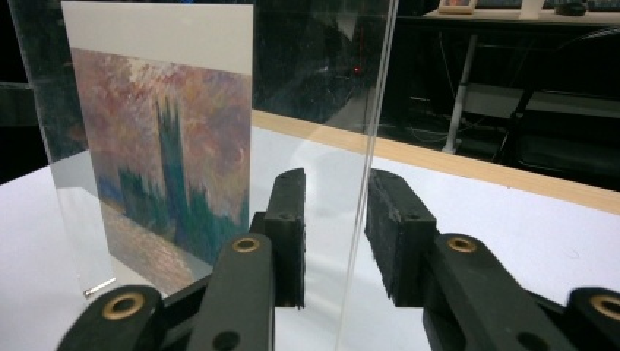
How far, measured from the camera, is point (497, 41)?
4.779ft

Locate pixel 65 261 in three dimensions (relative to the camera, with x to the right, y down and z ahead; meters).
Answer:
(-0.254, 0.090, 0.328)

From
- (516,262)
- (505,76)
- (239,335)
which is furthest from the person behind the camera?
(505,76)

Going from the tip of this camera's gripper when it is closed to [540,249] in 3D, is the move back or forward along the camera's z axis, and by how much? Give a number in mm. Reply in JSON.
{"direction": "forward", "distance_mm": 200}

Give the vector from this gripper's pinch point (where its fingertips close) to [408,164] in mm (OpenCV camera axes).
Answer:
(145, -23, 381)

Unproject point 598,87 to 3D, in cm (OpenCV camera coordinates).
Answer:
(70.5, -21.4, 77.0)

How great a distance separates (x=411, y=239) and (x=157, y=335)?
0.184 feet

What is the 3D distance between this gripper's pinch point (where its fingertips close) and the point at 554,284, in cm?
28.3

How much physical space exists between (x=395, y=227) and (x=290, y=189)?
1.20 inches

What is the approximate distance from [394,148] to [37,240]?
50.0cm

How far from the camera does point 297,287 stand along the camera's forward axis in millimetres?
77

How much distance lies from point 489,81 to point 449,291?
5.837 feet

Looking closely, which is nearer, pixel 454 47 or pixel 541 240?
pixel 541 240

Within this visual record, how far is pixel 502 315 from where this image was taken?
5.1 cm

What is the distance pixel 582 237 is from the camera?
32.3 centimetres

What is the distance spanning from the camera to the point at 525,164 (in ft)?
3.000

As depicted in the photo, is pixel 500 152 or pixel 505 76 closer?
pixel 500 152

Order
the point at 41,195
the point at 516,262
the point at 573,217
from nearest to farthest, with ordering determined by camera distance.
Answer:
the point at 516,262, the point at 573,217, the point at 41,195

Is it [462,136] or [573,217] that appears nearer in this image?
[573,217]

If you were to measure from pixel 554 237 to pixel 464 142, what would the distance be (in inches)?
63.35

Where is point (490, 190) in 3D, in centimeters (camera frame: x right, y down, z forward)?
(22.4, 2.0, 39.1)

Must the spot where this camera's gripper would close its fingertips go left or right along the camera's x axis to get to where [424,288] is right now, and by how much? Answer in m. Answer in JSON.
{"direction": "right", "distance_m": 0.019}

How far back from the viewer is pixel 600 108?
1163mm

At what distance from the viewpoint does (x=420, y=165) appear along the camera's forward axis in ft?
1.609

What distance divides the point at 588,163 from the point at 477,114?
92.5cm

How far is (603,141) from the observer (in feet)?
3.038

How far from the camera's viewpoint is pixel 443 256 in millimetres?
66
